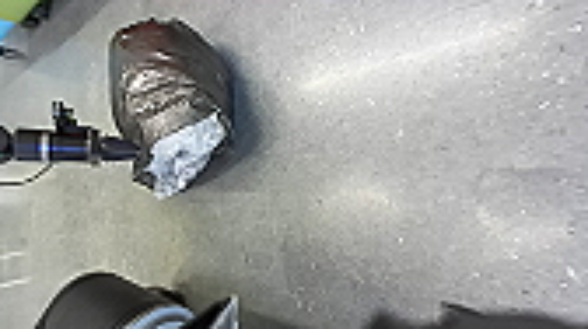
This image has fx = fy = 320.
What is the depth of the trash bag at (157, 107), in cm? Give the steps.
Physical size ≈ 21.5 cm
Edge pixels: (118, 120), (228, 84)
Apparent size = √((228 − 118)² + (120 − 84)²) = 116 px
Distance = focal length × physical size ÷ apparent size = 320 × 21.5 ÷ 116 = 59.3 cm
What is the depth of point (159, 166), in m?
0.634
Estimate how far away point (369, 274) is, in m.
0.509
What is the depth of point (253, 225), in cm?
65.0
